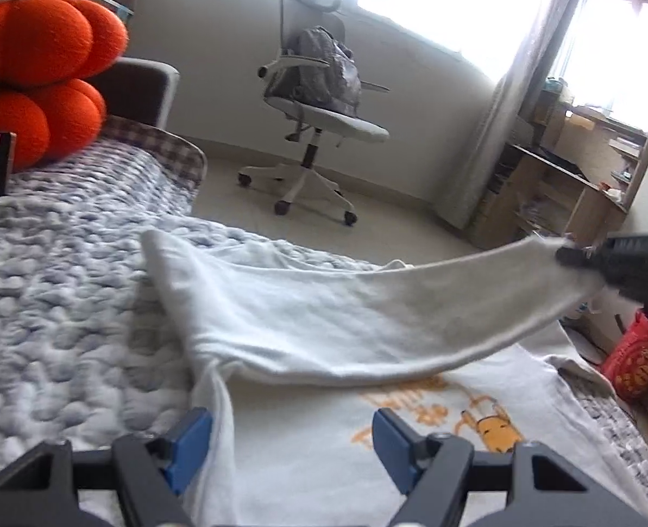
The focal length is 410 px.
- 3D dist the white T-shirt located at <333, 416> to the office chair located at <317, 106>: 162.2 centimetres
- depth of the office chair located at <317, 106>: 164.3 centimetres
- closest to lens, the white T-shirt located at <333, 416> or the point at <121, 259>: the white T-shirt located at <333, 416>
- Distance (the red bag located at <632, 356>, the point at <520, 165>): 136.3 centimetres
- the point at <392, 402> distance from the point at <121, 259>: 21.3 centimetres
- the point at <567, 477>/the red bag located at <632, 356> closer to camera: the point at <567, 477>
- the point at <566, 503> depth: 6.0 centimetres
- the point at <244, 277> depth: 25.3 centimetres
